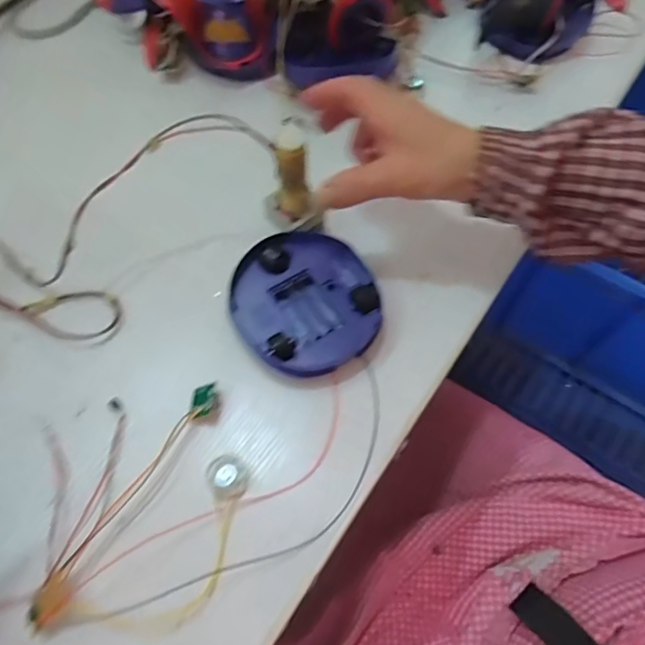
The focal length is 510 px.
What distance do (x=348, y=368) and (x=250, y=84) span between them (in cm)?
31.1

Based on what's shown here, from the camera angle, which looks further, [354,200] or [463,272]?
[463,272]

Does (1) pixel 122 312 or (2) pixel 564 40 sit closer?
(1) pixel 122 312

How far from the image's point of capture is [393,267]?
422mm

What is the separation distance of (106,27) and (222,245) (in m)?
0.304

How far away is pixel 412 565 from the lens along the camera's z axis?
46.6 cm

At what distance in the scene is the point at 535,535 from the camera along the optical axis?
45.2 centimetres

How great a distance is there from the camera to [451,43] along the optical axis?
0.550 m

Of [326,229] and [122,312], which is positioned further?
[326,229]

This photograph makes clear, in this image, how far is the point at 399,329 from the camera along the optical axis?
37.9 cm

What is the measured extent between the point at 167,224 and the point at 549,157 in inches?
12.10

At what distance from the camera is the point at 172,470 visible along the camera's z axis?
34.0 centimetres

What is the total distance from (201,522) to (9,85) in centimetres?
47.1

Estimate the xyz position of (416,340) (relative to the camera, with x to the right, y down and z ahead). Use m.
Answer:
(0.070, 0.014, 0.379)

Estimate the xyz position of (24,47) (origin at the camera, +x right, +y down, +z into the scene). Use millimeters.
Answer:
(-308, -284, 525)

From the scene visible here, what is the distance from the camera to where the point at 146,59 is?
0.515 meters

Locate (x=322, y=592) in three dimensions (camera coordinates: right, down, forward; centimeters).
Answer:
(0.0, 25.4, 47.8)

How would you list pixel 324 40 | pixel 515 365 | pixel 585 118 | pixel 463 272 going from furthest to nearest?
pixel 515 365 → pixel 324 40 → pixel 463 272 → pixel 585 118

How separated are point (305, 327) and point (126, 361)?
0.432 feet

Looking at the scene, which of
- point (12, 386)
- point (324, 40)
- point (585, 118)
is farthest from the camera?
point (324, 40)

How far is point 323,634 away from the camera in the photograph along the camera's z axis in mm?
459

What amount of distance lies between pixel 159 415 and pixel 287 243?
15.7 centimetres

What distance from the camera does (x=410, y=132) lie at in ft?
1.060
